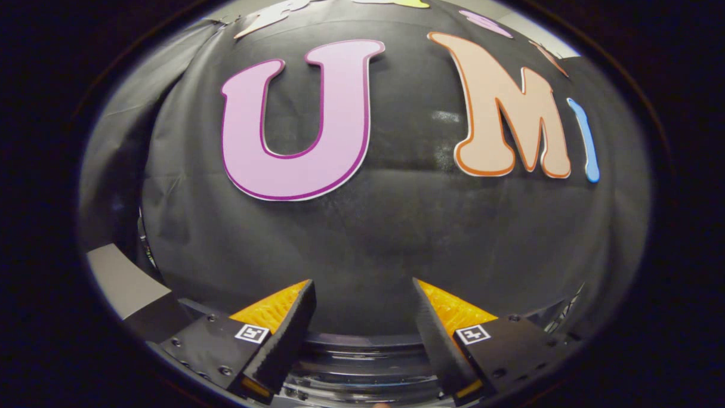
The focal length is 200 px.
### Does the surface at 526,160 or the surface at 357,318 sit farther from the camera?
It would be the surface at 357,318.

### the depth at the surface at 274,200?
Close to 0.283 metres.

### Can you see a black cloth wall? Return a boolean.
True

